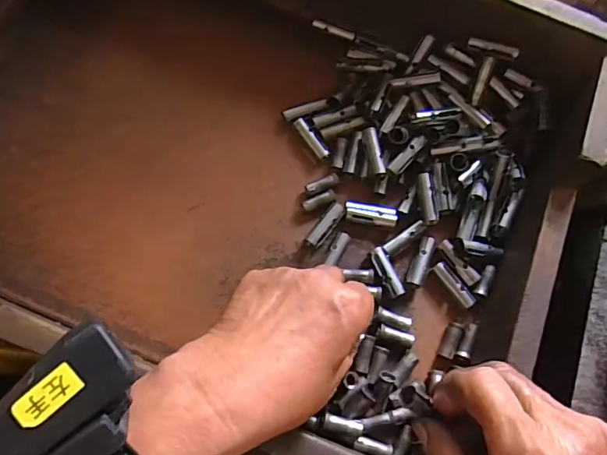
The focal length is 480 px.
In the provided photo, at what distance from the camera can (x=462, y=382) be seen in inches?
9.11

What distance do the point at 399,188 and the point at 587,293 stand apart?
0.146 metres

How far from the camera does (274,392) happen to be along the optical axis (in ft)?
0.737

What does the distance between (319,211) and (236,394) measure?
0.168 metres

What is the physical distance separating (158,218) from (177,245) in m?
0.026

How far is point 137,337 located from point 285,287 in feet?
0.407

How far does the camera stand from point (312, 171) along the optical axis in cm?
36.7

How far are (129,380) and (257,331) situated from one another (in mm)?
67

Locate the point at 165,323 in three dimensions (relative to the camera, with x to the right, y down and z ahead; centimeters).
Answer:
(-9.3, 6.5, 32.3)

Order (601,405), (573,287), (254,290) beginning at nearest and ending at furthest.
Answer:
(254,290)
(601,405)
(573,287)

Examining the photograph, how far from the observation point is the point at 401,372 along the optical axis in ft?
1.056

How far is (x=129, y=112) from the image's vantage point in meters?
0.380

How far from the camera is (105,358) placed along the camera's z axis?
191 millimetres

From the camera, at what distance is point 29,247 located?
34.1 cm

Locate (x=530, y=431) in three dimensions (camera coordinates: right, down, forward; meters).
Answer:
(0.097, 0.087, 0.206)

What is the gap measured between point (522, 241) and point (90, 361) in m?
0.287

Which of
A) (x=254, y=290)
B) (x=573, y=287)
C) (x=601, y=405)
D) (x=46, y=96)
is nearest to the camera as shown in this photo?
(x=254, y=290)

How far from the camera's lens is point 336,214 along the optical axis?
1.148 feet

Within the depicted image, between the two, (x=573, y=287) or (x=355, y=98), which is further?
(x=355, y=98)

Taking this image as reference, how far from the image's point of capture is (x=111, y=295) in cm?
32.9

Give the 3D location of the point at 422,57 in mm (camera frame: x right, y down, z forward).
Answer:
(93, -134, 378)

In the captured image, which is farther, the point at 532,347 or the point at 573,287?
the point at 573,287

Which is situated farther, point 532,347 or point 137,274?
point 137,274
